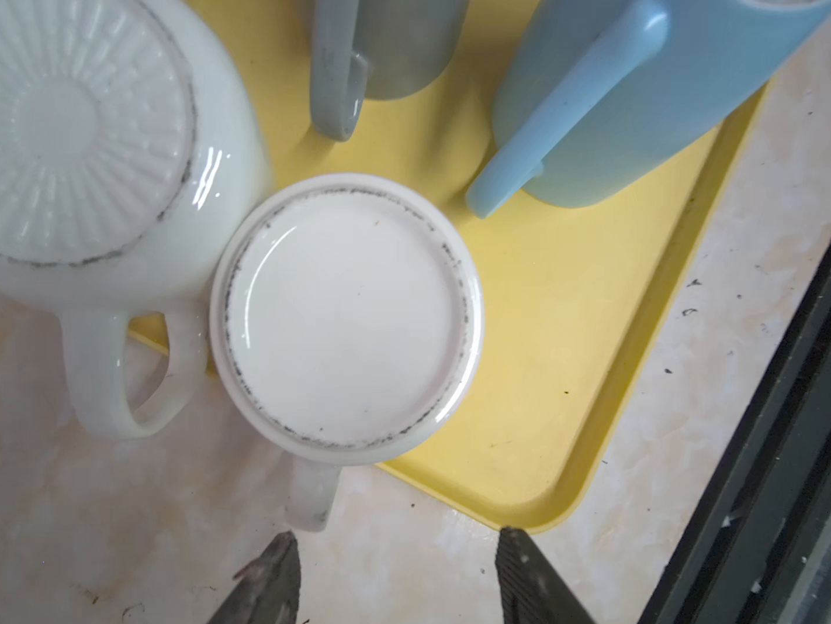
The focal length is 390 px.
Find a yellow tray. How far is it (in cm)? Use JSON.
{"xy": [587, 365], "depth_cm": 19.9}
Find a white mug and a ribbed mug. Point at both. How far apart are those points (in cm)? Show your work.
White mug: at (345, 316), depth ≈ 11.4 cm
Ribbed mug: at (49, 127), depth ≈ 10.2 cm
Gap across the image ≈ 8.8 cm
Depth gap = 11.4 − 10.2 = 1.2 cm
Straight-line distance = √(gap across the image² + depth gap²) = √(8.8² + 1.2²) = 8.9 cm
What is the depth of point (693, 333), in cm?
20.6
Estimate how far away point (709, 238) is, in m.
0.21
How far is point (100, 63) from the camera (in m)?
0.10
